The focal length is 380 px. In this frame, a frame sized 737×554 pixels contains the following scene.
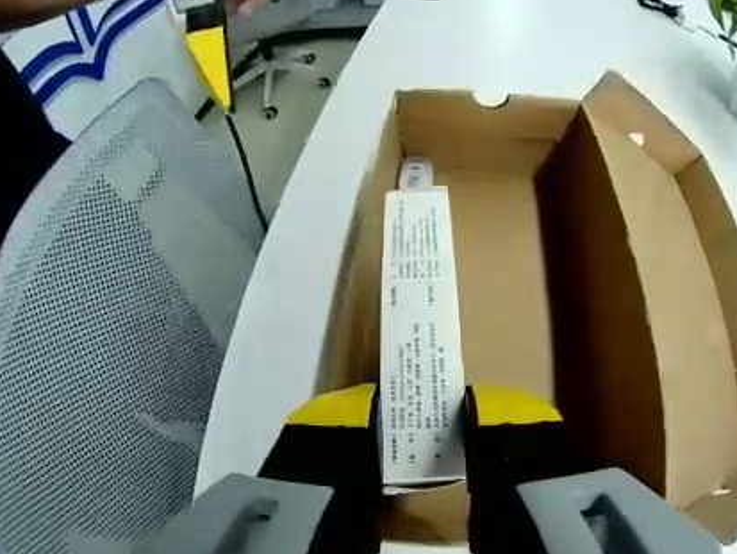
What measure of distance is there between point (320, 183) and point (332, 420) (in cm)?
28.9

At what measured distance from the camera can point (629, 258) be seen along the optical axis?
175mm

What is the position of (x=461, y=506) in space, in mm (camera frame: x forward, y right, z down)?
(200, 51, 146)

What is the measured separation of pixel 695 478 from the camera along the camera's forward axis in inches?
4.67

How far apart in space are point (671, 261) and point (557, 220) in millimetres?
111

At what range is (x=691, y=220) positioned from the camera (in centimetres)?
24.5

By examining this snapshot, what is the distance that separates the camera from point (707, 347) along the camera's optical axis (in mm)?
173

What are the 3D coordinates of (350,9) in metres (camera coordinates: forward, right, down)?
(1.957, -0.173, -1.669)

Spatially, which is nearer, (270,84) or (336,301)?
(336,301)

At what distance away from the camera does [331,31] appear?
2128 mm

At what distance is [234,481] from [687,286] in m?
0.28

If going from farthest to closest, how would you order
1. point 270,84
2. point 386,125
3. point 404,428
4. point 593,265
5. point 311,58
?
point 311,58, point 270,84, point 386,125, point 593,265, point 404,428

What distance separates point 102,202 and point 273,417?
19.4 centimetres

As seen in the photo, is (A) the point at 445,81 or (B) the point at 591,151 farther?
(A) the point at 445,81

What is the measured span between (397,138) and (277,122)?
5.121 ft

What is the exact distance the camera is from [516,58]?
44.2cm

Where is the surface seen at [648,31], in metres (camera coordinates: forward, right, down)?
(0.492, 0.571, -0.497)

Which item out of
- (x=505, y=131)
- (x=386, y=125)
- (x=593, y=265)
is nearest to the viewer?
(x=593, y=265)

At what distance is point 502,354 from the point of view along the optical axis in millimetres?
246

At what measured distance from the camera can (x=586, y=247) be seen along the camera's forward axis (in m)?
0.23

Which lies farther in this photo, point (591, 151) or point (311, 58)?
point (311, 58)

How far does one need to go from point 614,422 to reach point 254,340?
25.1 cm

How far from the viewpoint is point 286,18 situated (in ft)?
4.79
